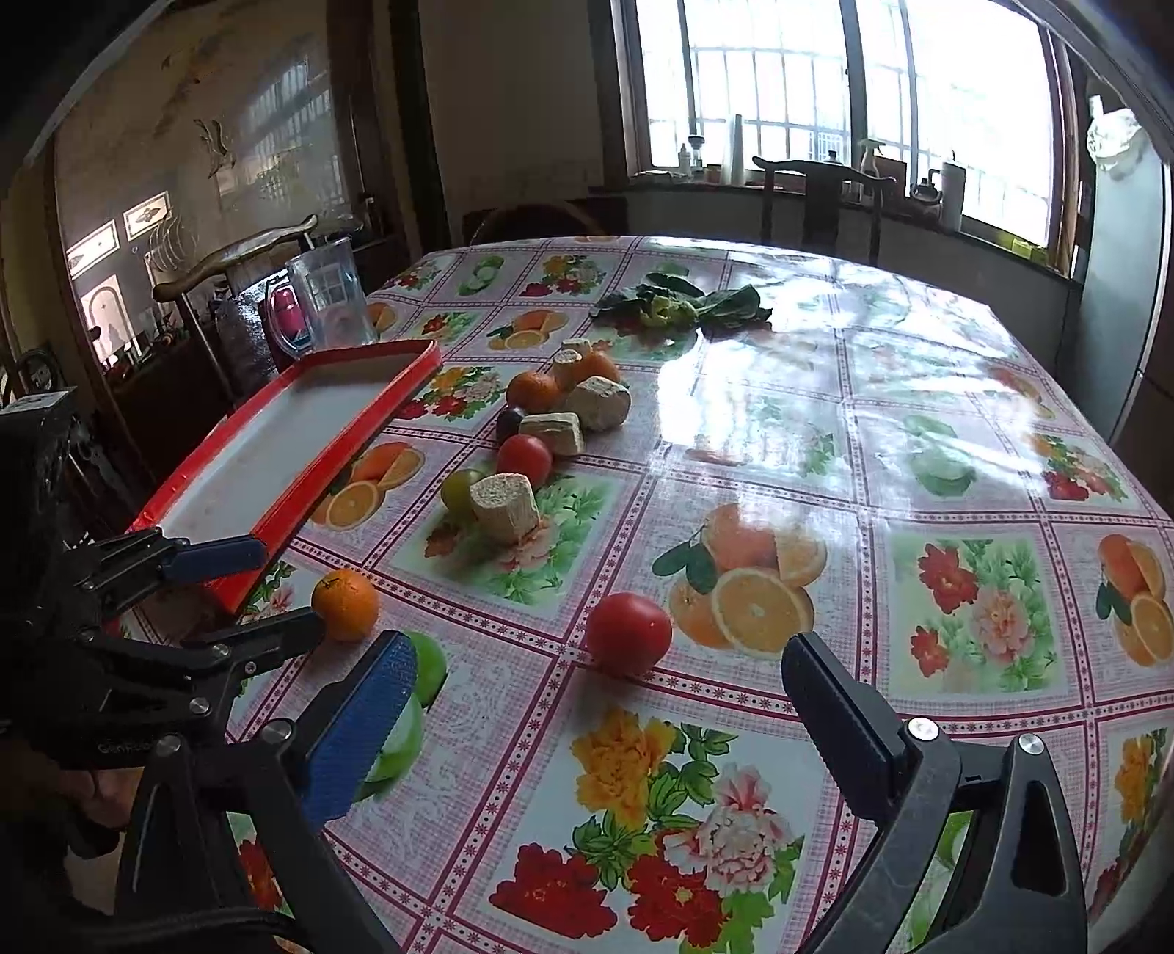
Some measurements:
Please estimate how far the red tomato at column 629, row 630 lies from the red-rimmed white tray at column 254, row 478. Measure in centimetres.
34.2 centimetres.

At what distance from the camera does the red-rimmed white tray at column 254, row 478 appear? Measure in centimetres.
30.2 centimetres.

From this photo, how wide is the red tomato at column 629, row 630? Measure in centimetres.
3.1 centimetres.

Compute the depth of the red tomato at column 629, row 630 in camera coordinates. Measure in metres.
0.159 metres.

